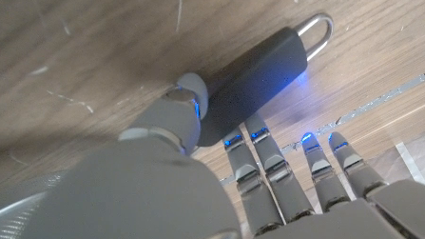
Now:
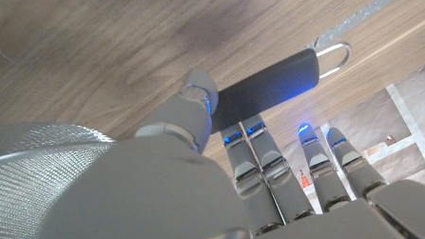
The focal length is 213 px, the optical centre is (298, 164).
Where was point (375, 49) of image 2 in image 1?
[391, 120]
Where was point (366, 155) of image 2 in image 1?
hidden
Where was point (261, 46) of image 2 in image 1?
[285, 126]
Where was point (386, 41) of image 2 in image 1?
[403, 113]
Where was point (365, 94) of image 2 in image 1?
[375, 152]
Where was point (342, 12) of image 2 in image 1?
[367, 96]
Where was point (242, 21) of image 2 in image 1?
[271, 110]
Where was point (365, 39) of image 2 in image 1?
[384, 113]
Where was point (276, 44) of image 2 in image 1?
[300, 124]
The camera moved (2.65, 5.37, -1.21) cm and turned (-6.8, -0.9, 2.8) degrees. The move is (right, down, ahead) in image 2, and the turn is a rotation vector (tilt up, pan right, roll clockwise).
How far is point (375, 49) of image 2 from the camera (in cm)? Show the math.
In image 1: (391, 120)
Lens distortion: small, but non-square pixels can throw off triangulation
Depth by eye ≈ 32.8 cm
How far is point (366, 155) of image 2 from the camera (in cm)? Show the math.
In image 1: hidden, so can't triangulate
Depth by eye ≈ 47.6 cm
